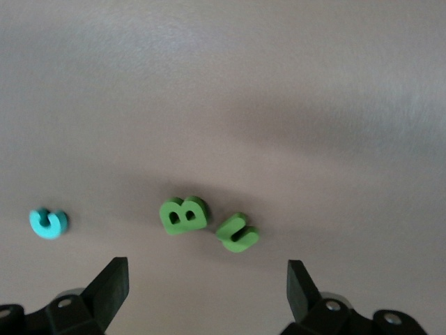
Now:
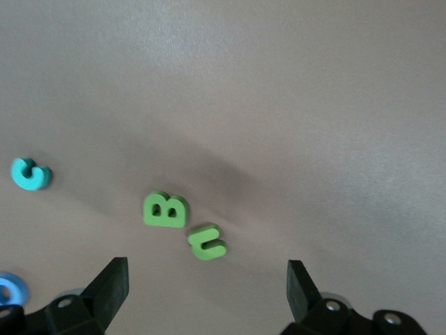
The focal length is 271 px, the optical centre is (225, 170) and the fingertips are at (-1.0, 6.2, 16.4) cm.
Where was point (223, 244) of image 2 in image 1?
[254, 230]
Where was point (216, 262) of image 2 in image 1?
[251, 250]
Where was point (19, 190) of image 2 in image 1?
[43, 240]
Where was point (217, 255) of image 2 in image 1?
[250, 243]
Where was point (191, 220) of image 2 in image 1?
[213, 216]
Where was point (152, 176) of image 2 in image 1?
[160, 186]
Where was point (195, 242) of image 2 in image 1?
[224, 236]
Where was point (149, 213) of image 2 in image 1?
[168, 223]
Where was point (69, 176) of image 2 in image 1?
[83, 213]
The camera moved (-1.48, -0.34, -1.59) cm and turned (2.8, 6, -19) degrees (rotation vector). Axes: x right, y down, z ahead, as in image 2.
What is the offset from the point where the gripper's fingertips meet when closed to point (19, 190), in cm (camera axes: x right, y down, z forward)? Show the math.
Same point in image 1: (43, 240)
Lens distortion: small
Without the rotation = (43, 240) rotated by (-2.8, -6, 19) degrees = (-20, 186)
Shift in x = -20 - 19 = -39 px
Pixels from centre = -20 - 225 = -245 px
Depth = (focal length * move right - pixels from centre * move ahead) / shift = (271 * (-1.48) - (-245) * (-1.59)) / (-39) = (-401.08 - 389.55) / (-39) = -790.63 / (-39) = 20.3 cm
Right of the camera ≈ -15.6 cm
Down from the camera ≈ 1.5 cm
From the fingertips = (right, down, depth) - fingertips = (-15.6, 1.5, 20.3) - (-1.0, 6.2, 16.4) = (-14.6, -4.7, 3.9) cm
Would the fingertips close on that exact spot? no
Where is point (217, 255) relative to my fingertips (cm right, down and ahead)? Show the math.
Same point in image 1: (250, 243)
Lens distortion: small
Without the rotation = (250, 243) rotated by (-2.8, -6, 19) degrees = (195, 257)
Shift in x = 195 - 217 = -22 px
Pixels from centre = 195 - 225 = -30 px
Depth = (focal length * move right - pixels from centre * move ahead) / shift = (271 * (-1.48) - (-30) * (-1.59)) / (-22) = (-401.08 - 47.7) / (-22) = -448.78 / (-22) = 20.4 cm
Right of the camera = (x - centre x) * depth / focal length = (217 - 225) * 20.4 / 271 = -0.6 cm
Down from the camera = (y - centre y) * depth / focal length = (255 - 170) * 20.4 / 271 = 6.4 cm
From the fingertips = (right, down, depth) - fingertips = (-0.6, 6.4, 20.4) - (-1.0, 6.2, 16.4) = (0.4, 0.2, 4.0) cm
Would the fingertips close on that exact spot? no
